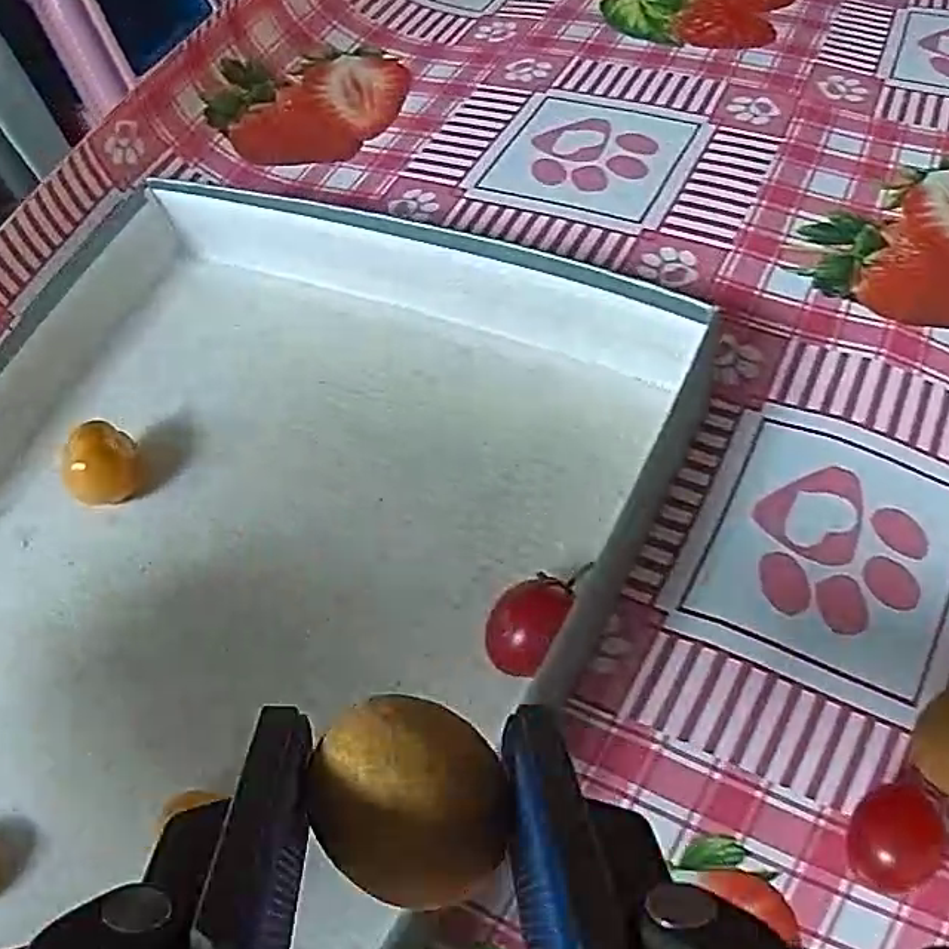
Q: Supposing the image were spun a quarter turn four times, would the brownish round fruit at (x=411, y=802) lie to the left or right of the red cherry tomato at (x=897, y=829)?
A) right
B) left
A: B
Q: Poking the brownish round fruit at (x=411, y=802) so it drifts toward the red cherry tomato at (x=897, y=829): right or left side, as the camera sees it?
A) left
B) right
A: A
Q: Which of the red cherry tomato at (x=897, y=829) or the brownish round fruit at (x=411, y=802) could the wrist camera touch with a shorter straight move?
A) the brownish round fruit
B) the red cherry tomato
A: A
